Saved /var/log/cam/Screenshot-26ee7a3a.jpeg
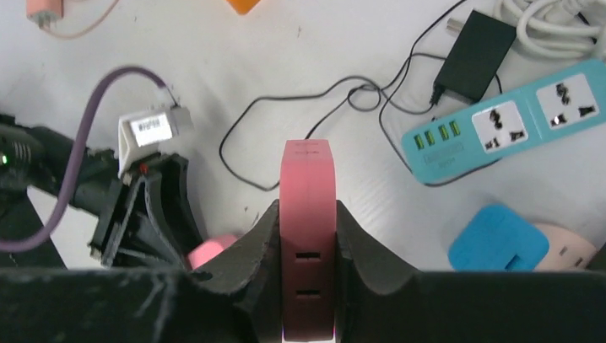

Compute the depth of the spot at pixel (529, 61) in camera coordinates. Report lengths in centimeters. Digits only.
32.5

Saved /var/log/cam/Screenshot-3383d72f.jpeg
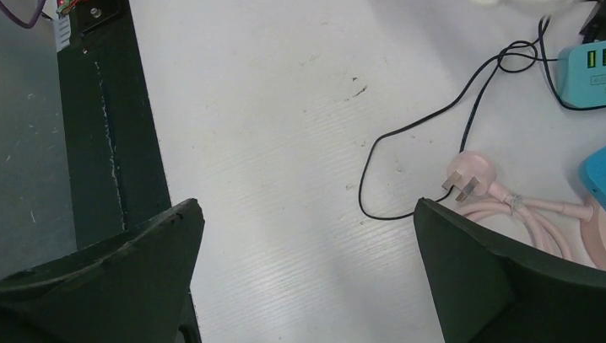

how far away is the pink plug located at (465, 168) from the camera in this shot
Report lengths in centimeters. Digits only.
29.1

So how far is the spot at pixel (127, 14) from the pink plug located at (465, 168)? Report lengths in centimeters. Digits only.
46.9

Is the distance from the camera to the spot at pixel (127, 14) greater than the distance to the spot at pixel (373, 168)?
Yes.

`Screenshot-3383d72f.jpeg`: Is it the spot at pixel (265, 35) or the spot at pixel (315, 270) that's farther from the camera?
spot at pixel (265, 35)

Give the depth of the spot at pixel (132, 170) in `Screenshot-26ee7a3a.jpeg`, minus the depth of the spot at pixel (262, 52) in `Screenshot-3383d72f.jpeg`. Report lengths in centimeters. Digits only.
-9.2

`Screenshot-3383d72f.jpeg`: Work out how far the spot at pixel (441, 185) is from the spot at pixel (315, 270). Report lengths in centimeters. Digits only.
13.7

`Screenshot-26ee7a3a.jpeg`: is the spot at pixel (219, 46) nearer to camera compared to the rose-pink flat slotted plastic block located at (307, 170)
No.

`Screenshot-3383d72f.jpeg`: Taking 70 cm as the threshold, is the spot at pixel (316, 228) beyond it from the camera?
No.

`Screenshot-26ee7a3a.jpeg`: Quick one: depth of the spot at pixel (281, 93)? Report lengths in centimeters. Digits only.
40.1

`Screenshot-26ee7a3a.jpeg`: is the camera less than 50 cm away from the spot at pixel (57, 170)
Yes.

